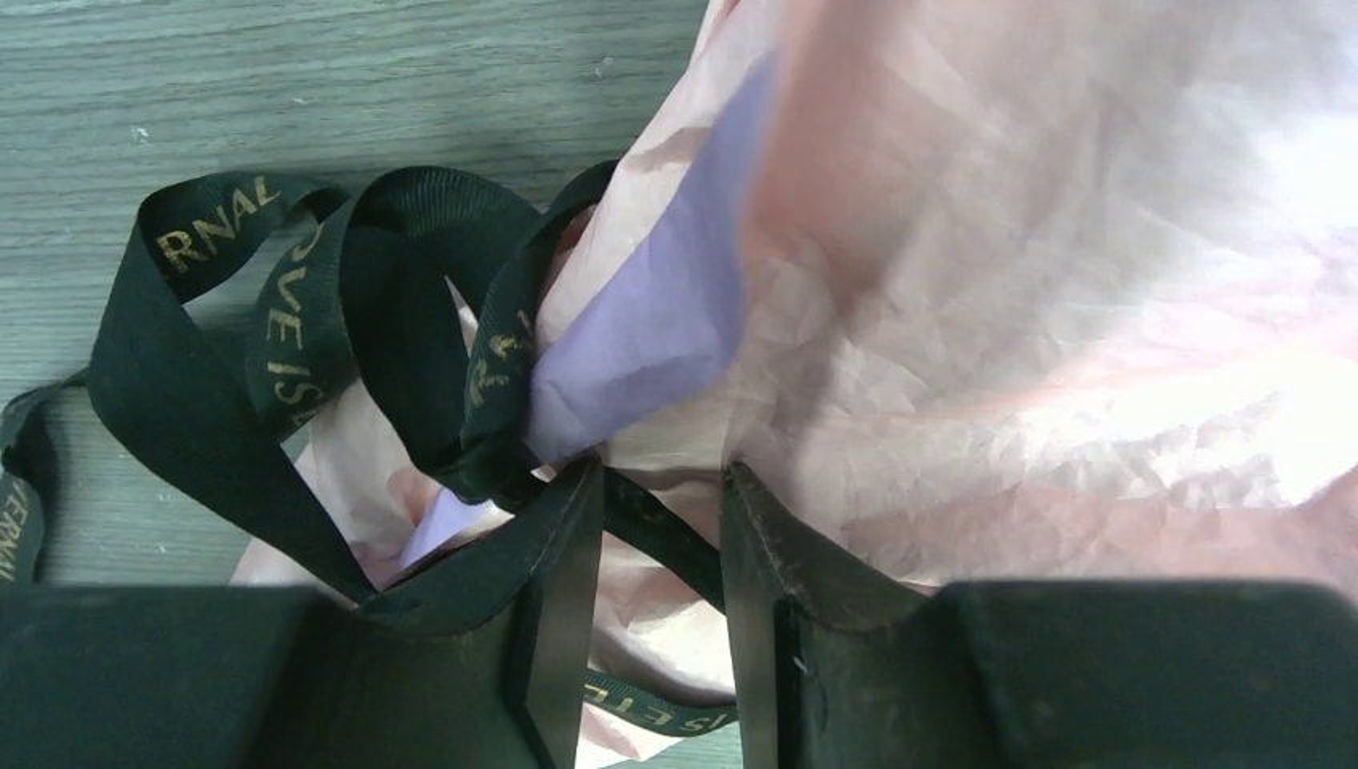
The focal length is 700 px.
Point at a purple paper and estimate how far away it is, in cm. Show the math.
Position in the image: (647, 345)
Edge pixels: (639, 247), (743, 323)
Size in the image = sqrt((743 - 639)**2 + (323 - 247)**2) = 129 px
Physical size ~ 2.4 cm
Distance from the camera = focal length * physical size / size in the image = 700 * 2.4 / 129 = 13.0 cm
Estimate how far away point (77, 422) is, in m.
0.21
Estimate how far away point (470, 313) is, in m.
0.16
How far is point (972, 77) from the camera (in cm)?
13.2
